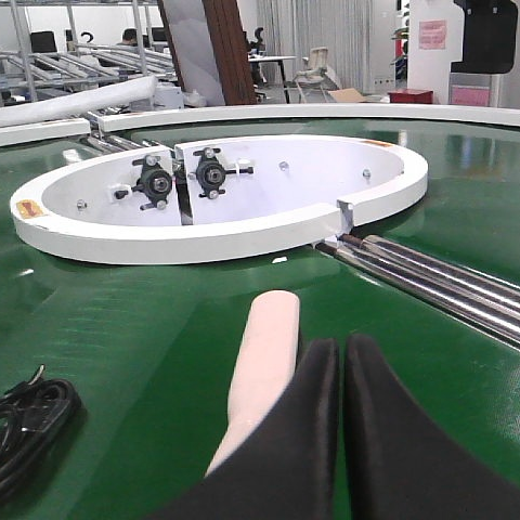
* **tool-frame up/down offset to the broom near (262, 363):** Down: 11.9cm
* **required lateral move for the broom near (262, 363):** Left
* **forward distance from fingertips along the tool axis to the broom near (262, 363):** 18.4cm
